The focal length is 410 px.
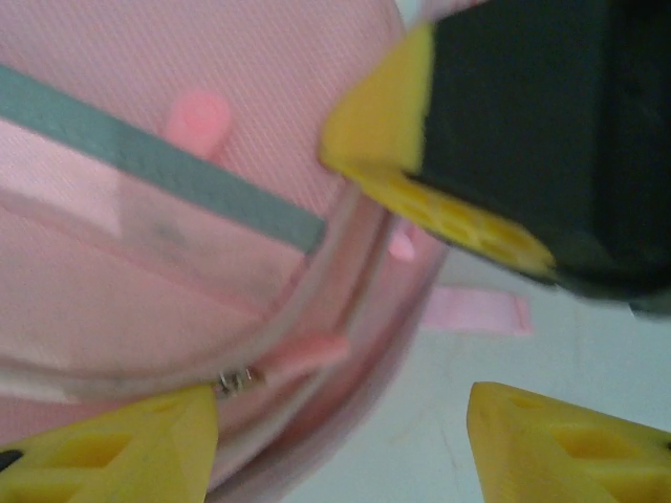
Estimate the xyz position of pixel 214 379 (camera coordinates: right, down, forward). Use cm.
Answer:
(-2.8, 3.0, 9.5)

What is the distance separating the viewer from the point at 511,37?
0.079 m

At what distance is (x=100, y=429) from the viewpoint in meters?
0.072

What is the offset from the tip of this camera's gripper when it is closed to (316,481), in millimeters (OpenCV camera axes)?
(-12, 79, 107)

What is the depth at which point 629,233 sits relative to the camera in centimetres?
6.9

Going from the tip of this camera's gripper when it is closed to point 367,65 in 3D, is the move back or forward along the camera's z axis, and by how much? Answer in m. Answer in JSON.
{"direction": "forward", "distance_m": 0.028}

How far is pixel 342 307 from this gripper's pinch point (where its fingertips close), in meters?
0.031

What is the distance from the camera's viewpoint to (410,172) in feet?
0.269

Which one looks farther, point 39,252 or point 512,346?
point 512,346

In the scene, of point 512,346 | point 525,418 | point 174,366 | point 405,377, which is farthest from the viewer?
point 512,346

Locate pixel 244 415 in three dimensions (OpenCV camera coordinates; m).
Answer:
(-0.024, 0.044, 0.107)

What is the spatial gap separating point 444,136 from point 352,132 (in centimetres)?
2.7

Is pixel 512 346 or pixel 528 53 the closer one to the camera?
pixel 528 53

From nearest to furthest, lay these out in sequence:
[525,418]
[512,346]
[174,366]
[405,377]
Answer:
[525,418] < [174,366] < [405,377] < [512,346]

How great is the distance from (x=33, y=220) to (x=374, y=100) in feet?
0.262

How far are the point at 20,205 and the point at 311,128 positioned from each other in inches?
2.78

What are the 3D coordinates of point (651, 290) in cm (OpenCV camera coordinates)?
(6.1, 0.8, 7.9)

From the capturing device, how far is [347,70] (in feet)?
0.393

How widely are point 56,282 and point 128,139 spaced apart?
3.5 centimetres

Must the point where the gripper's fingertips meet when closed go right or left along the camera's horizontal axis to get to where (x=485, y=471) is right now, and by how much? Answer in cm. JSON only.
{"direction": "right", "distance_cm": 2.9}

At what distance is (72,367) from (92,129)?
0.052m

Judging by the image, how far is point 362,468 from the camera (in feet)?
0.693

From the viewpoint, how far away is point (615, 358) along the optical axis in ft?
1.025

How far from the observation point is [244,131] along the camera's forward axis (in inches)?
4.23

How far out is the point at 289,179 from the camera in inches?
4.31

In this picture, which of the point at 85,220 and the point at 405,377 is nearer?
the point at 85,220

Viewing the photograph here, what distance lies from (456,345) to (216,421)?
19.3 cm
